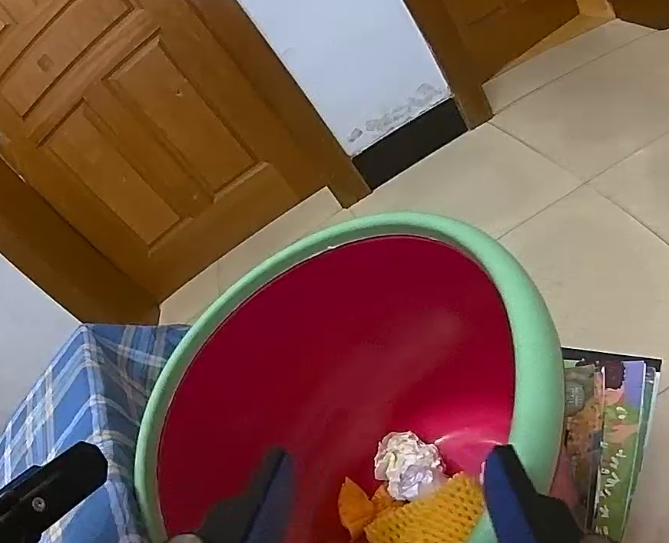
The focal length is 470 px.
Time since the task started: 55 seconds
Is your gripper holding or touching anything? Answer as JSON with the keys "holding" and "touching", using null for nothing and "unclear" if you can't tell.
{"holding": "unclear", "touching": "unclear"}
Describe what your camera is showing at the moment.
A red tub with a green rim holds a crumpled white wad and some yellow-orange material, with wooden doors, a tiled floor and a blue plaid cloth around it.
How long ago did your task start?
The task started 55 seconds ago.
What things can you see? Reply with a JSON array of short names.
["red tub with a green rim", "crumpled white wad", "yellow-orange textured material", "blue plaid cloth", "wooden doors", "tiled floor", "white wall", "colourful printed books or magazines", "dark gripper parts"]
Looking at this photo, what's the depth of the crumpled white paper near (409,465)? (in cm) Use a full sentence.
From the lens, the crumpled white paper near (409,465) is about 37.7 centimeters away.
